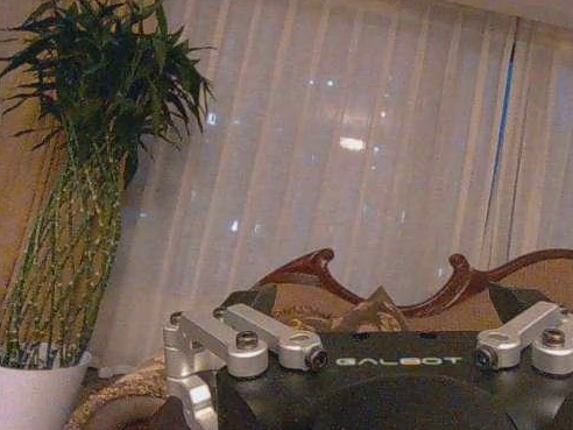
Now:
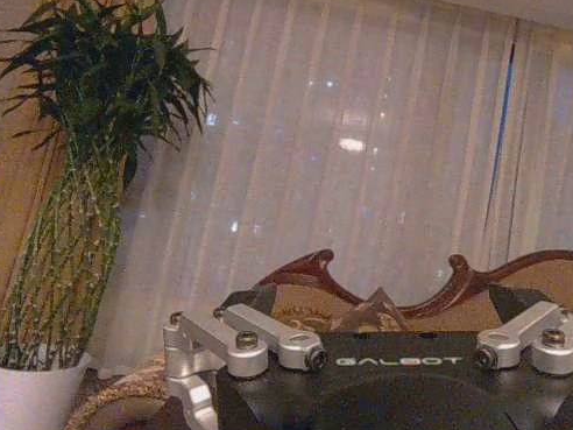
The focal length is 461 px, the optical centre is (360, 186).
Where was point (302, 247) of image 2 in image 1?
[302, 246]
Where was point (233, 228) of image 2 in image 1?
[233, 228]
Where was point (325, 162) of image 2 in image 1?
[326, 161]
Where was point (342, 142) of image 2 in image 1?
[343, 142]
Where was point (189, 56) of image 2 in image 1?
[189, 55]
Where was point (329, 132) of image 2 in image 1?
[329, 131]
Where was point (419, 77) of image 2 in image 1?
[420, 76]
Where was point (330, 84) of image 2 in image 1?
[330, 83]
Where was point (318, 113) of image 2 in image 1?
[319, 112]
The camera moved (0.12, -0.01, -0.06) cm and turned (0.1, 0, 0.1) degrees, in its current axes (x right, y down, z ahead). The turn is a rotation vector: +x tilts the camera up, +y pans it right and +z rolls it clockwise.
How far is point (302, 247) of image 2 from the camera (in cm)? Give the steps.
In image 1: (302, 246)
Lens distortion: small
With the camera's turn undone = (302, 246) rotated by (-0.1, 0, -0.1) degrees = (302, 247)
Shift in x = 302 − 302 = 0 px, too small to triangulate
Depth ≈ 252.6 cm
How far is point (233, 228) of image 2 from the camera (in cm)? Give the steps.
In image 1: (233, 228)
Lens distortion: small
With the camera's turn undone = (233, 228) rotated by (-0.1, 0, -0.1) degrees = (233, 229)
Shift in y = 229 − 228 = 1 px, too small to triangulate
Depth ≈ 252.4 cm
